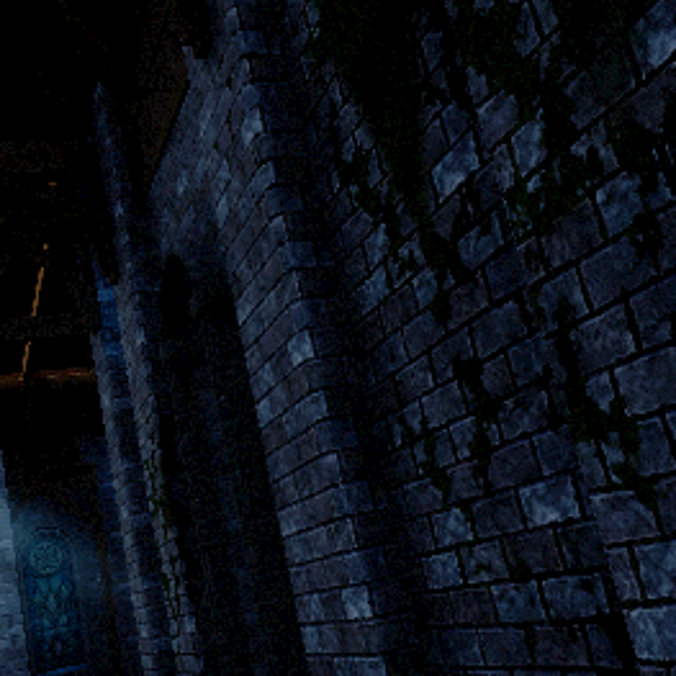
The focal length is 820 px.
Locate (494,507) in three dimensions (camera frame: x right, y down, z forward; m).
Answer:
(0.70, 0.78, 3.76)

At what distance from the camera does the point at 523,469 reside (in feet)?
11.7

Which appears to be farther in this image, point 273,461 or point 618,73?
point 273,461

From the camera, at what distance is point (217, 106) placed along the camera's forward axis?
579 centimetres

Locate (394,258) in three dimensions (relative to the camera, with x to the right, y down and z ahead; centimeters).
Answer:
(28, -40, 438)

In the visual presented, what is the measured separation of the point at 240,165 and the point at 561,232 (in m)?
3.09

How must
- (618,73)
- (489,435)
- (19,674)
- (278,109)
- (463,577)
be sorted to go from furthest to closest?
(19,674), (278,109), (463,577), (489,435), (618,73)

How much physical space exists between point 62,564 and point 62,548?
1.45 feet

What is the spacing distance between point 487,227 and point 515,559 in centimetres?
147

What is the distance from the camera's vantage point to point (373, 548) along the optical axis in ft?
14.8

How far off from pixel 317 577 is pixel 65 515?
2022 centimetres

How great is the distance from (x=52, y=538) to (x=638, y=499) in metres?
23.2

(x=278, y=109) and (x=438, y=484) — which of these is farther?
(x=278, y=109)

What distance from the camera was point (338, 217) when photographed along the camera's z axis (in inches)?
194

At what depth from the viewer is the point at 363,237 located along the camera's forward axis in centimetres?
467

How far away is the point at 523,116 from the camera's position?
9.78ft

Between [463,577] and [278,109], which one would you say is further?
[278,109]

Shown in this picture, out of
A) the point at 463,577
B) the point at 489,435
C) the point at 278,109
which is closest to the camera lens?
the point at 489,435

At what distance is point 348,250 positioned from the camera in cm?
484

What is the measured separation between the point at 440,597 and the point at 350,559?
55cm

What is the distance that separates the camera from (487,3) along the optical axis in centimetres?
312

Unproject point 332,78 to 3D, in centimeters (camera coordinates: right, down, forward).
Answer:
(-5, -148, 485)

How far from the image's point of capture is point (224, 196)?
580 cm
